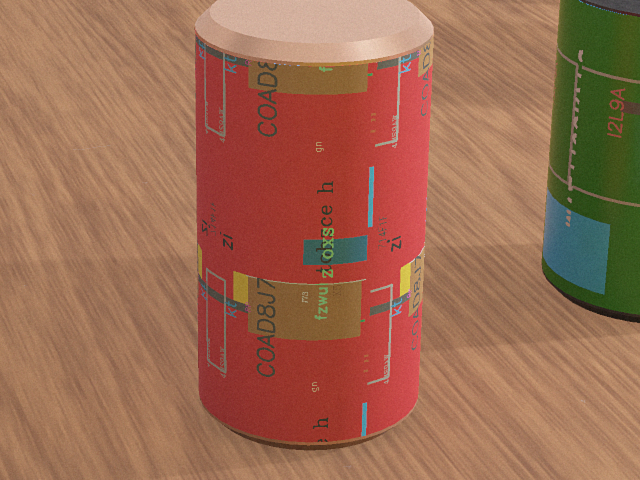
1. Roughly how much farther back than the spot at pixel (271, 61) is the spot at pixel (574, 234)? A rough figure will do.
13 centimeters
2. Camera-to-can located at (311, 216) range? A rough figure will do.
50 centimeters
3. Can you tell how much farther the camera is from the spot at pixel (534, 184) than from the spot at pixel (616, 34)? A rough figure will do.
15 centimeters
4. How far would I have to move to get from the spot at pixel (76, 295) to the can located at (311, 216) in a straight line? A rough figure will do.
15 centimeters
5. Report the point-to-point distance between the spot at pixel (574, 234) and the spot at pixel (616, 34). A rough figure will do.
7 centimeters
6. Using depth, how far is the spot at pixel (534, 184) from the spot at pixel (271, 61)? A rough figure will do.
26 centimeters
